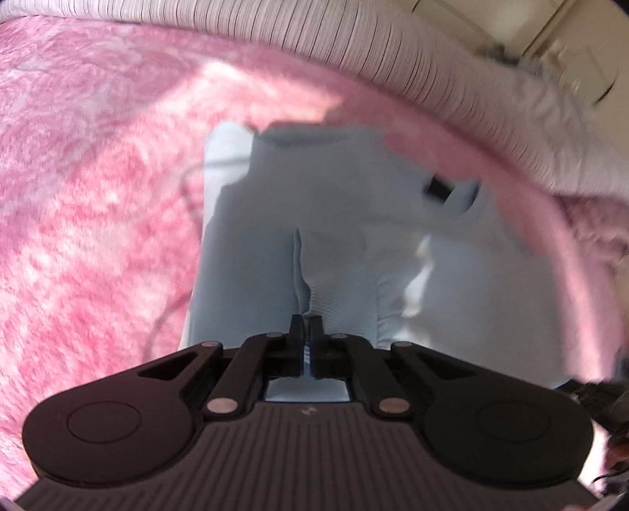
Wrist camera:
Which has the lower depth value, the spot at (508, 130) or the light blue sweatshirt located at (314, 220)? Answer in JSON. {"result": "light blue sweatshirt located at (314, 220)"}
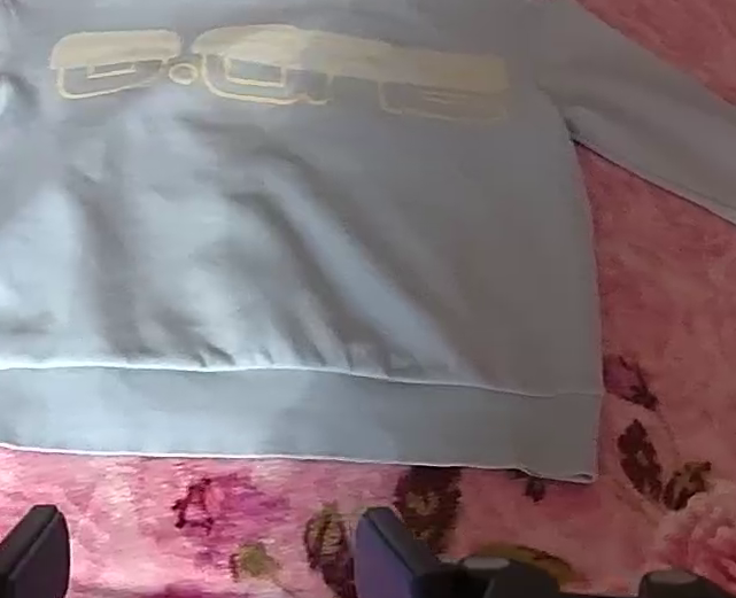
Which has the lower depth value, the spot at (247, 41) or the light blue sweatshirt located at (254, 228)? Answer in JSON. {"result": "light blue sweatshirt located at (254, 228)"}
